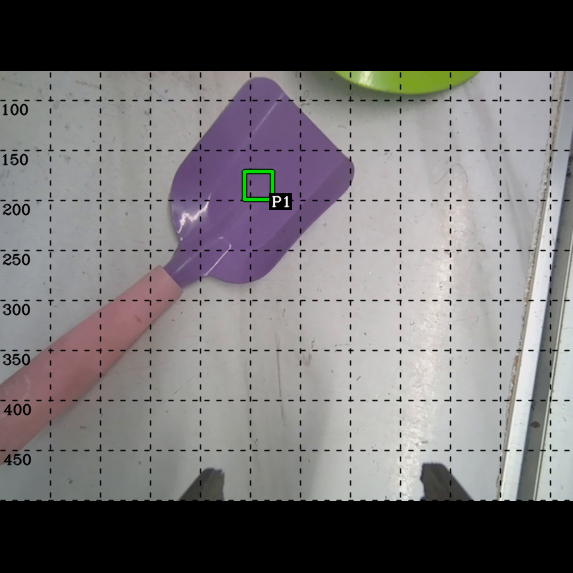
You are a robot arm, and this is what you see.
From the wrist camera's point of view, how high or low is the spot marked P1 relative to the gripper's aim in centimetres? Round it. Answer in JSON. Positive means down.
{"down_cm": -6}

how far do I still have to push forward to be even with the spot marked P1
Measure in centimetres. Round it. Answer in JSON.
{"result_cm": 11}

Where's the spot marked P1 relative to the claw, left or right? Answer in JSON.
{"result": "left"}

